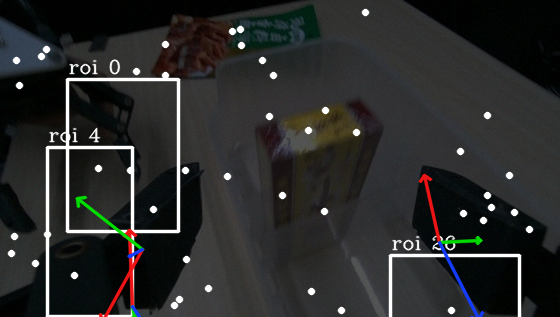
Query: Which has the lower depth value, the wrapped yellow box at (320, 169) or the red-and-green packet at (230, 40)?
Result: the wrapped yellow box
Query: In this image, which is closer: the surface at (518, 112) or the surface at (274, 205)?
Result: the surface at (274, 205)
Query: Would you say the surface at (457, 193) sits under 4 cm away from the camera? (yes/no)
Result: no
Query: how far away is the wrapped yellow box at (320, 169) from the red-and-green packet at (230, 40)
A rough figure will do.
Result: approximately 33 cm
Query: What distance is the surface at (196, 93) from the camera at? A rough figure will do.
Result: approximately 36 cm
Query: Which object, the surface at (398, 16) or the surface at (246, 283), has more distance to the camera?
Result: the surface at (398, 16)
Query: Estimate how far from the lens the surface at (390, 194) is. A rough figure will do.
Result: approximately 20 cm
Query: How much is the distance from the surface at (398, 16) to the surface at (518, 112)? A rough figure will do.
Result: approximately 25 cm
